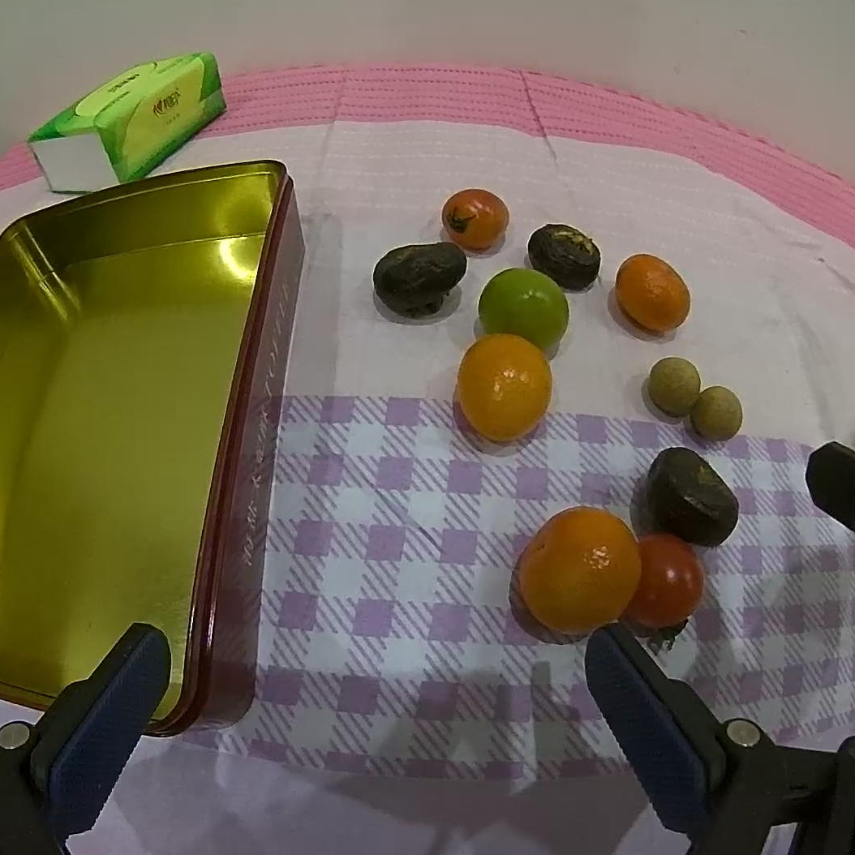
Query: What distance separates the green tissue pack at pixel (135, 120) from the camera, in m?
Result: 0.246 meters
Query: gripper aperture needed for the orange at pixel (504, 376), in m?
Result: 0.034 meters
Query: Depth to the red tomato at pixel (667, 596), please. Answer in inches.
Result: 5.4 inches
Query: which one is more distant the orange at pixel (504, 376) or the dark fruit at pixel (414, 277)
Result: the dark fruit
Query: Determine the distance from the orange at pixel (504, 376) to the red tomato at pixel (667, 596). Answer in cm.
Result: 9.2 centimeters
